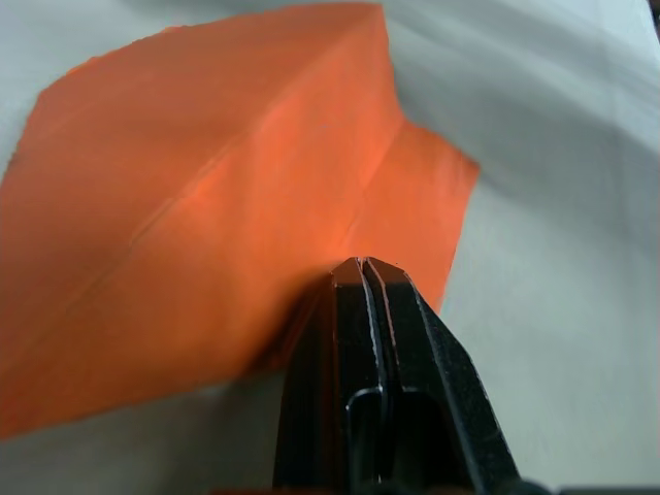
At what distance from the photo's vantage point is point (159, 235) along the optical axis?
0.222 feet

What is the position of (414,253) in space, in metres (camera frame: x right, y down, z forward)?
(0.023, 0.002, 0.111)

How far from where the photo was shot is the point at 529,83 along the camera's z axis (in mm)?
208

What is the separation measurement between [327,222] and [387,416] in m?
0.051

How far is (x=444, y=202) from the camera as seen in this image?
12.6 centimetres

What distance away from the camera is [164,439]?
67mm

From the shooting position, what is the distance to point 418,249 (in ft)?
0.368

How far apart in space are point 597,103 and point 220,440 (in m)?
0.253

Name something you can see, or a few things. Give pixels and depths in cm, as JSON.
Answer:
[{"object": "paper", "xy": [206, 175], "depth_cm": 7.3}]

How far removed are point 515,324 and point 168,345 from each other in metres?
0.089

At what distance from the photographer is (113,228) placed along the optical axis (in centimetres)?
6.7

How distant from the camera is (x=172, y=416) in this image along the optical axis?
6.9cm

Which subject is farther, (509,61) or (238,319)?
(509,61)

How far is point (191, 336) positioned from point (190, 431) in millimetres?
16

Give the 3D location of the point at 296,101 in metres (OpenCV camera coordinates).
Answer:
(-0.008, -0.032, 0.090)

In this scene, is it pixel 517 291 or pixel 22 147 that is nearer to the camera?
pixel 22 147

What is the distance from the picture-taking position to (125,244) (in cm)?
6.5

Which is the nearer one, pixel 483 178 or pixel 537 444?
pixel 537 444
